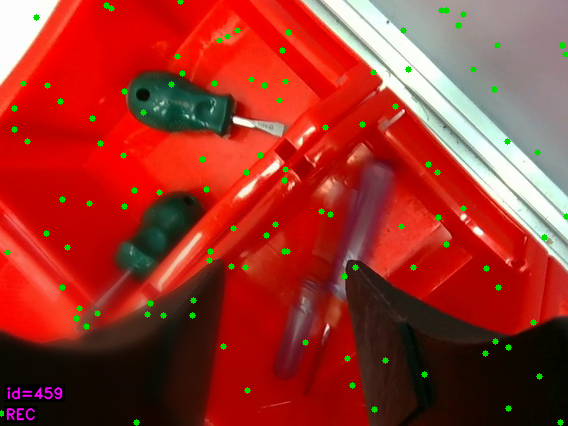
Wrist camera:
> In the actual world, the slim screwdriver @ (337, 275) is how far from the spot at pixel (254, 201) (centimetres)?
The distance from the slim screwdriver @ (337, 275) to the spot at pixel (254, 201) is 7.9 centimeters.
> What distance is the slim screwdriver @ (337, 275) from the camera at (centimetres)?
The range from the camera to the slim screwdriver @ (337, 275) is 19.9 centimeters.
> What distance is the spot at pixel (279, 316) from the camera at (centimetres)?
The range from the camera to the spot at pixel (279, 316) is 22.8 centimeters.
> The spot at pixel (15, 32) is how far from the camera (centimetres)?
The z-distance from the camera to the spot at pixel (15, 32) is 23.5 centimeters.
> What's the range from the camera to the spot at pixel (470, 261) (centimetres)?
Seen from the camera, the spot at pixel (470, 261) lies at a depth of 20.6 centimeters.
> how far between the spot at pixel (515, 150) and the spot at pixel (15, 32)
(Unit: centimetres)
In the real scene, the spot at pixel (515, 150) and the spot at pixel (15, 32) are separated by 34.0 centimeters, point to point.
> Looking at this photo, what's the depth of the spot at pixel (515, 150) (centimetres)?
By my estimate, the spot at pixel (515, 150) is 22.0 centimeters from the camera.
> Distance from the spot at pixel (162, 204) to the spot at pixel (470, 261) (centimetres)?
In the real scene, the spot at pixel (470, 261) and the spot at pixel (162, 204) are separated by 18.3 centimeters, point to point.
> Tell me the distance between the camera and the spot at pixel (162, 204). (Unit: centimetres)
The distance from the camera to the spot at pixel (162, 204) comes out to 20.0 centimeters.
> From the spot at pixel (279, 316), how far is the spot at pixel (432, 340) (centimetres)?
The distance separating the spot at pixel (279, 316) and the spot at pixel (432, 340) is roughly 17.3 centimeters.
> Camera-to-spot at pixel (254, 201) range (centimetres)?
The camera is separated from the spot at pixel (254, 201) by 14.6 centimeters.
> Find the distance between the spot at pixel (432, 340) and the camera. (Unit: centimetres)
The distance from the camera to the spot at pixel (432, 340) is 6.4 centimeters.
